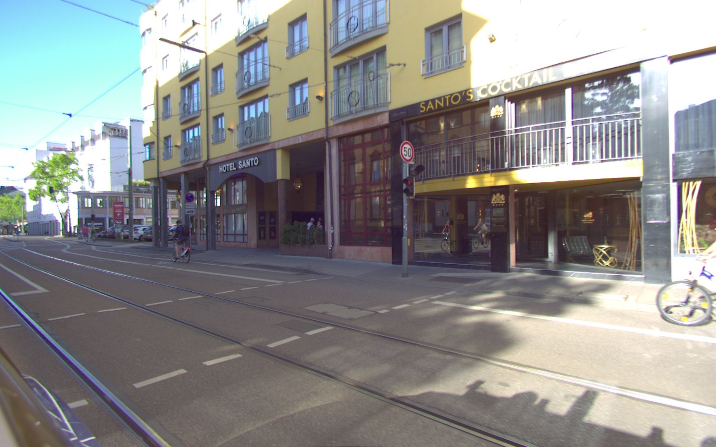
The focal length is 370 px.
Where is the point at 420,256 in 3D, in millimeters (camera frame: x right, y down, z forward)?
(2399, 1186, 13062)

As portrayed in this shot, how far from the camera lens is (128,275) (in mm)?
11962

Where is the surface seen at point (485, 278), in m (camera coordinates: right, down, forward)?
(3.44, 1.43, 9.61)

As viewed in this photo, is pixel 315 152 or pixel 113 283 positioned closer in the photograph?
pixel 113 283

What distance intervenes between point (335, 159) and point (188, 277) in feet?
23.1

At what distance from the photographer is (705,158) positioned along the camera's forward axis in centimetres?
777

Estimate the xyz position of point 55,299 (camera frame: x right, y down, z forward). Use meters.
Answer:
(-6.23, 1.58, 7.80)

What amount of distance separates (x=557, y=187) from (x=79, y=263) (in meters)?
19.7

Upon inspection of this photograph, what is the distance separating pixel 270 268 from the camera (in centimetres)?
1375

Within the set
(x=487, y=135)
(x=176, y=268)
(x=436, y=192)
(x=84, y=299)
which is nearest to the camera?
(x=84, y=299)

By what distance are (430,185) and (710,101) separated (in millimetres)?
6566

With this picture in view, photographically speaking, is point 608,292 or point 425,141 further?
point 425,141

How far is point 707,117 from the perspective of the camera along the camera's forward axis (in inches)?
316

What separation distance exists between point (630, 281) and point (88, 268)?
1800 cm

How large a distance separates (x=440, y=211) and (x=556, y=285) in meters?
15.4

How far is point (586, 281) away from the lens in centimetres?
865

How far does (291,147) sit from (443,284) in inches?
417

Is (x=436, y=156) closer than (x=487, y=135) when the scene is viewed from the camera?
No

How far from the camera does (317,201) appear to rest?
84.7ft

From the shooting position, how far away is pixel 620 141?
8.78 meters

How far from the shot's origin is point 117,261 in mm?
17718

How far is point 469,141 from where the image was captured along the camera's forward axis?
422 inches

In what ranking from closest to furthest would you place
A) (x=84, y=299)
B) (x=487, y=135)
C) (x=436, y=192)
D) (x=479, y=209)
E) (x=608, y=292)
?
(x=608, y=292), (x=84, y=299), (x=487, y=135), (x=436, y=192), (x=479, y=209)
